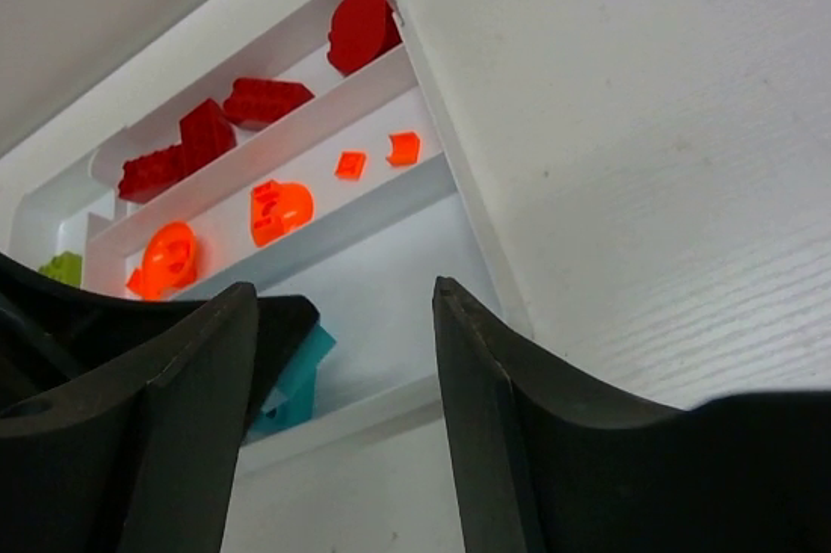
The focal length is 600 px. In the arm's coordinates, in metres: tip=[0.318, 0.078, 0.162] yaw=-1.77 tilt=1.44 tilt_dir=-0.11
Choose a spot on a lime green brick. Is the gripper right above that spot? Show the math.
Lime green brick: pixel (62, 263)
Going straight down, the gripper lands at: (536, 403)
Offset right in the image ≈ -0.338 m
Offset up in the image ≈ 0.144 m
Image right, in the arm's axes = (cos(yaw), sin(yaw)) = (cos(-1.77), sin(-1.77)) = (-0.198, -0.980)
Image up, in the arm's axes = (-sin(yaw), cos(yaw)) = (0.980, -0.198)
Move = offset right × image right + offset up × image up = -0.338 × (-0.198, -0.980) + 0.144 × (0.980, -0.198) = (0.208, 0.303) m
Target = tip + move = (0.318, 0.078) + (0.208, 0.303) = (0.526, 0.381) m
Distance to move = √(0.208² + 0.303²) = 0.368 m
Lined up (within 0.02 m)? 0.368 ≥ 0.02, so no
